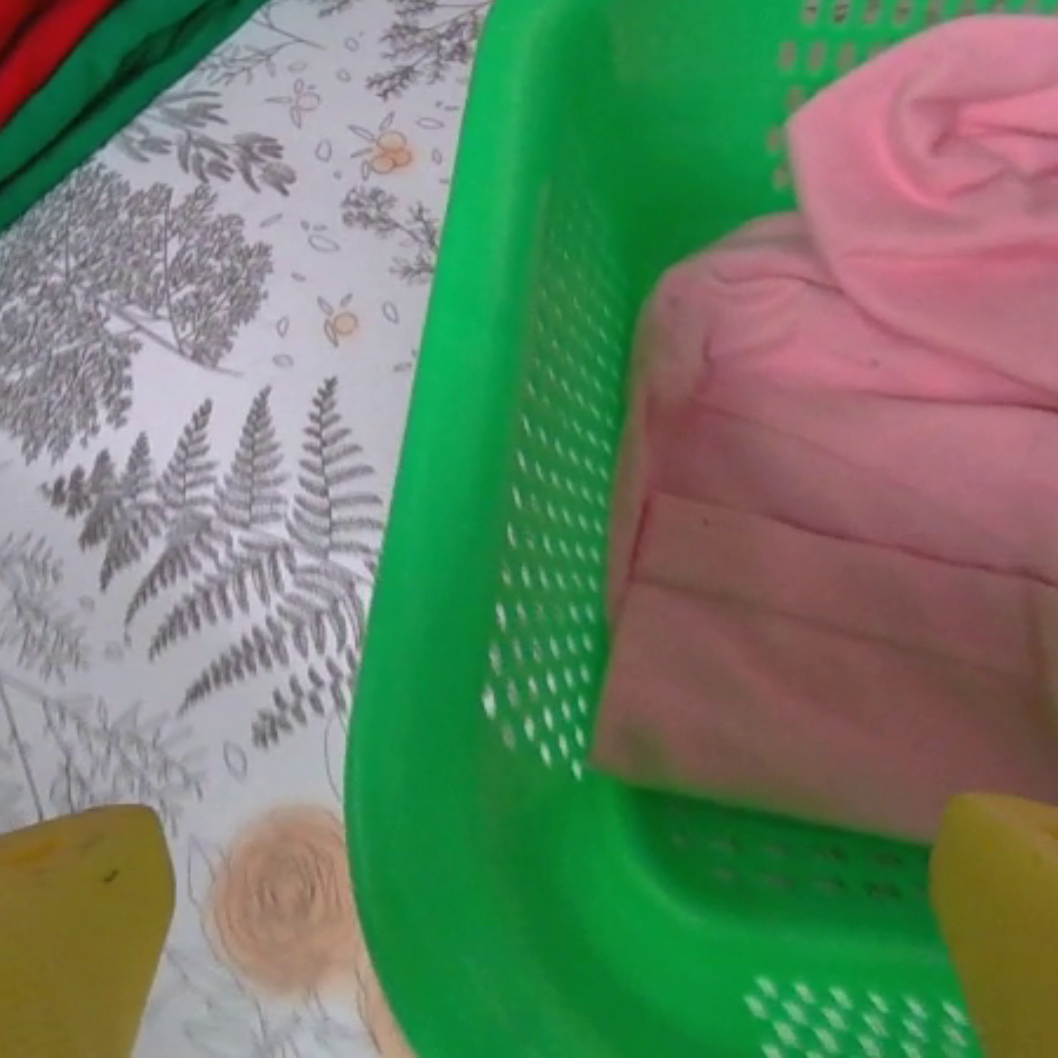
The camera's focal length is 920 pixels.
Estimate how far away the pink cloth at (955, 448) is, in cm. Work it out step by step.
Actual size: about 18.7 cm
Opposite edges: (938, 815), (975, 17)
Apparent size = sqrt((975 - 938)^2 + (815 - 17)^2) = 799 px
Distance from the camera = focal length * actual size / apparent size = 920 * 18.7 / 799 = 21.5 cm
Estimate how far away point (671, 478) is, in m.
0.238
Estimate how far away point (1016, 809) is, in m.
0.085
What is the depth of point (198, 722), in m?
0.235
